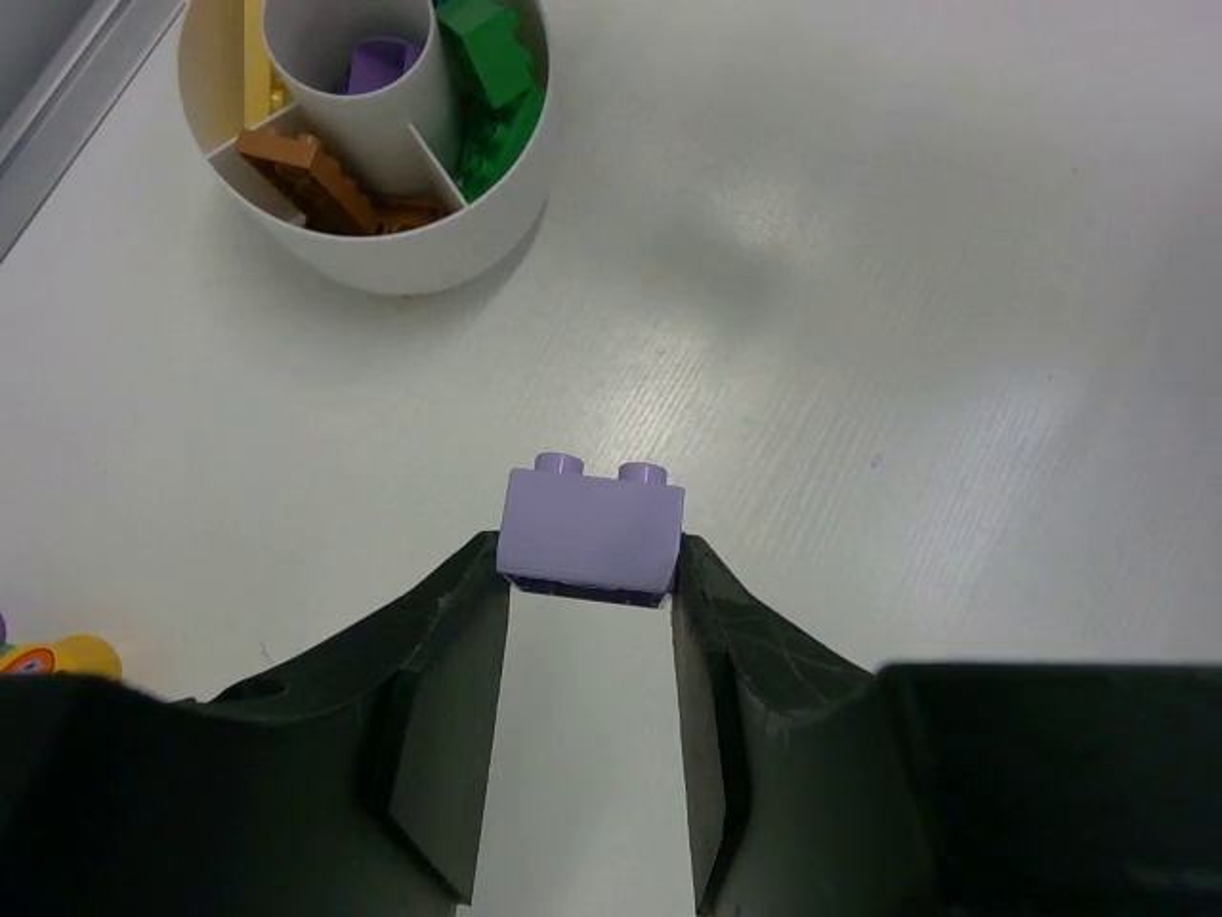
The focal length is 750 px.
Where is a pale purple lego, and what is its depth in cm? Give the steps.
Position in the image: (592, 532)
Edge pixels: (503, 516), (681, 539)
Size in the image = sqrt((681 - 503)^2 + (539 - 516)^2) = 179 px
Real size: about 3.1 cm
Distance = focal length * real size / size in the image = 750 * 3.1 / 179 = 13.0 cm
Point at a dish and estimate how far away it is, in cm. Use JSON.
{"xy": [411, 258], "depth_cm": 30.6}
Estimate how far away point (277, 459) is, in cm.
36.5
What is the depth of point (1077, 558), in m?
0.382
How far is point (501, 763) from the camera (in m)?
0.356
